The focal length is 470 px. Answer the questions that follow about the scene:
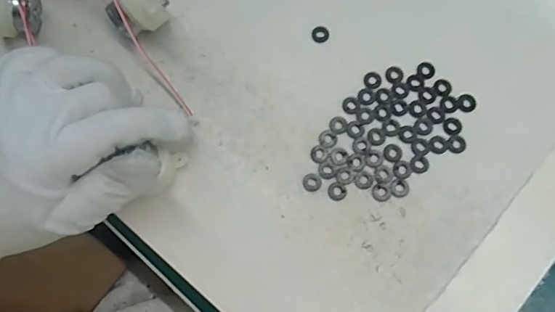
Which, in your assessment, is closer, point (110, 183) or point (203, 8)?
point (110, 183)

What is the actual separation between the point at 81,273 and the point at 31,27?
0.676ft

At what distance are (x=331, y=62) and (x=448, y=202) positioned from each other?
106mm

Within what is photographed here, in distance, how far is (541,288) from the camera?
249 millimetres

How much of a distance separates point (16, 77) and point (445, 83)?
241 mm

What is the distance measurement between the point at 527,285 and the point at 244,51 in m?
0.207

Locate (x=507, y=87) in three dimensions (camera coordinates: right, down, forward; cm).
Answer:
(13.5, -4.0, 27.4)

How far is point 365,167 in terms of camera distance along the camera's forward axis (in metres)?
0.267

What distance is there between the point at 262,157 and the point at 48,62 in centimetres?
12.7

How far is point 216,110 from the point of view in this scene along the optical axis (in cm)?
28.0

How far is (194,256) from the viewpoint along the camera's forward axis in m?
0.263

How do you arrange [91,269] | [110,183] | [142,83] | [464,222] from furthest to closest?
[91,269], [142,83], [464,222], [110,183]

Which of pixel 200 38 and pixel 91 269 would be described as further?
pixel 91 269

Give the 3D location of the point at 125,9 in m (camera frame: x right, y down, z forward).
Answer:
(-0.089, -0.086, 0.274)

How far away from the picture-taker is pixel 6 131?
0.236m

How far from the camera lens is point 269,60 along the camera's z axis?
0.286 m

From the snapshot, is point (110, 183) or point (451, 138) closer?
point (110, 183)

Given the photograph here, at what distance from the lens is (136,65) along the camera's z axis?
0.292m

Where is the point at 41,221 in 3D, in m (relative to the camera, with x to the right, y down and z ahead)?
(-0.121, 0.034, 0.240)

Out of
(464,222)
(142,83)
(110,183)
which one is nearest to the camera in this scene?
(110,183)

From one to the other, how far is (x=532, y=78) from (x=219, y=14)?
19.2 cm

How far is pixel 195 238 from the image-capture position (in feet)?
0.867

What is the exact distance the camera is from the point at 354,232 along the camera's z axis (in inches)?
10.21
